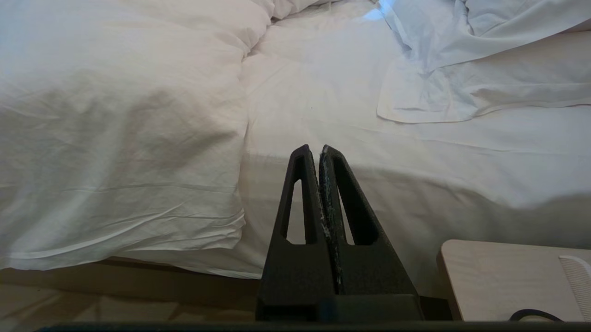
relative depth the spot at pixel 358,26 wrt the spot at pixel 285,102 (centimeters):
36.1
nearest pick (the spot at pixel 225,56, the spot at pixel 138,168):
spot at pixel 138,168
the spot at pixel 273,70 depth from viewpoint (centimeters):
52.9
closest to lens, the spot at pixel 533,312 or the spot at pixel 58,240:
spot at pixel 533,312
